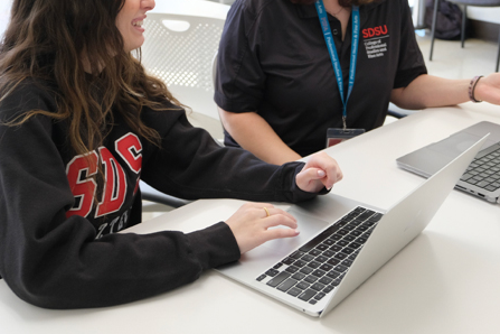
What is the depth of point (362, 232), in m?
0.922
